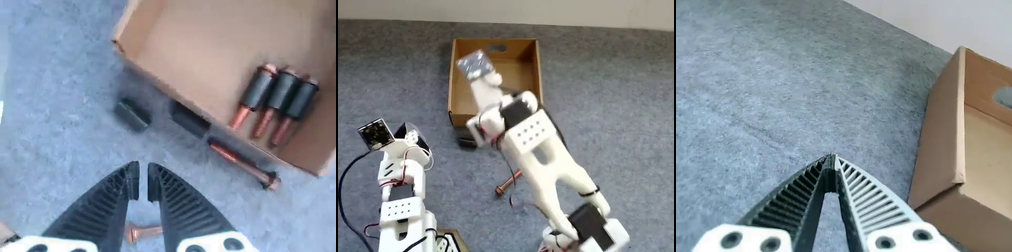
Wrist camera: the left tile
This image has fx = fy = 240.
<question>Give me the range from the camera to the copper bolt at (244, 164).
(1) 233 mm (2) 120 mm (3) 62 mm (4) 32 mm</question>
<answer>(1) 233 mm</answer>
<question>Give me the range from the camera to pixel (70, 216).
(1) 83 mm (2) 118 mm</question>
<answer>(1) 83 mm</answer>
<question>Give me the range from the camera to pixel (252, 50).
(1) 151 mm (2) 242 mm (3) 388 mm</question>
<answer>(2) 242 mm</answer>
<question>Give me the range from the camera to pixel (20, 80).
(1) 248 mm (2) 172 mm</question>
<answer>(1) 248 mm</answer>
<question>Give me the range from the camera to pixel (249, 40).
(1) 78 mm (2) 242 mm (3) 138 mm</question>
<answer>(2) 242 mm</answer>
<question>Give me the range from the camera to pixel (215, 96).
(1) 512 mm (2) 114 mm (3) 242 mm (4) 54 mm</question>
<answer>(3) 242 mm</answer>
